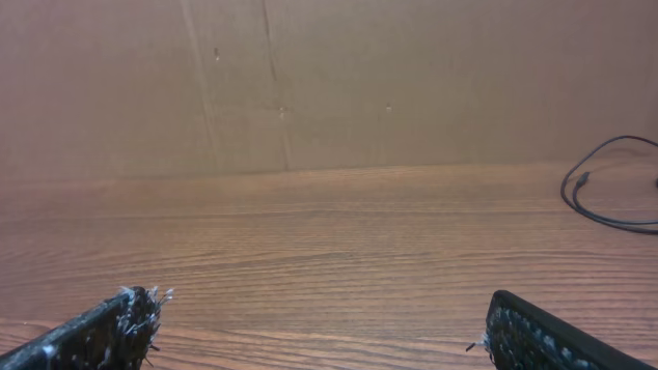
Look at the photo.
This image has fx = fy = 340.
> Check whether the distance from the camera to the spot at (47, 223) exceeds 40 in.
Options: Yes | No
No
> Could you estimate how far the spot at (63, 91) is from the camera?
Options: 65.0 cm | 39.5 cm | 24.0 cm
65.0 cm
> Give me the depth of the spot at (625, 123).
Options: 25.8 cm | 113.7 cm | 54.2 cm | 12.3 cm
54.2 cm
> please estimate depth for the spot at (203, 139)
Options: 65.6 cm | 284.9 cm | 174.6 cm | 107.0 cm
65.6 cm
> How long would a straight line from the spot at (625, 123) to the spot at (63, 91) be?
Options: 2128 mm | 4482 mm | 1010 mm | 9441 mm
1010 mm
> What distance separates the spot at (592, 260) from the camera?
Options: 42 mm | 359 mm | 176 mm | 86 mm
359 mm
